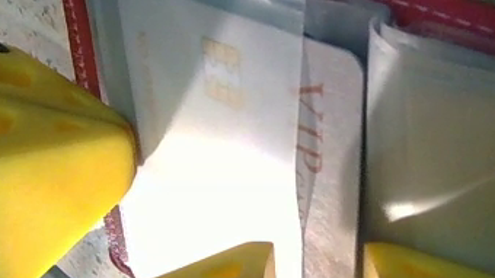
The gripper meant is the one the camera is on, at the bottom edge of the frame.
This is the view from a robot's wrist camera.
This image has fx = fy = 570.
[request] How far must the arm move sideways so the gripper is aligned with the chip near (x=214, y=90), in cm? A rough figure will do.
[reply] Left: 2 cm.
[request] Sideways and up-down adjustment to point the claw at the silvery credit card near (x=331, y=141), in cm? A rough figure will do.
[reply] Right: 0 cm, up: 2 cm.
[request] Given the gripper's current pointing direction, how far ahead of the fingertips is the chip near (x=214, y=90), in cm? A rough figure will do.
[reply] 2 cm.
